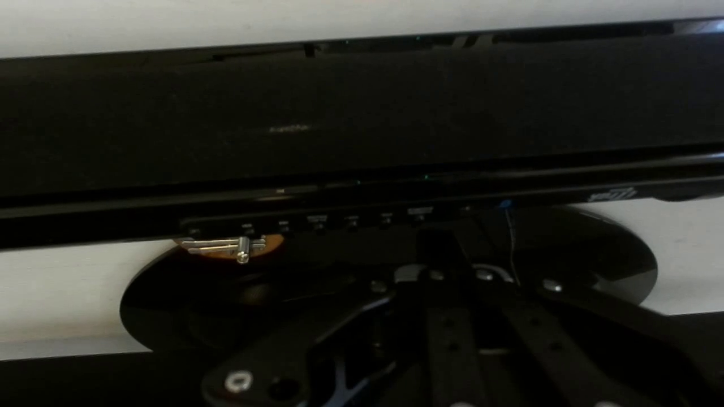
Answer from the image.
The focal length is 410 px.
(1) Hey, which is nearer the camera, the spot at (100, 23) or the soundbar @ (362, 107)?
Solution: soundbar @ (362, 107)
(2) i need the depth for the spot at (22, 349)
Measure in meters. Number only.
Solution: 0.328
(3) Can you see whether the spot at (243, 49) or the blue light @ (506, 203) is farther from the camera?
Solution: spot at (243, 49)
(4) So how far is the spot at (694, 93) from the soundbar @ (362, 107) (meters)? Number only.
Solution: 0.131
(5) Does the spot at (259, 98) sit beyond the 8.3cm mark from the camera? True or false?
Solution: True.
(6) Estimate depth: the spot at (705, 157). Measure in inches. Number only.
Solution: 6.2
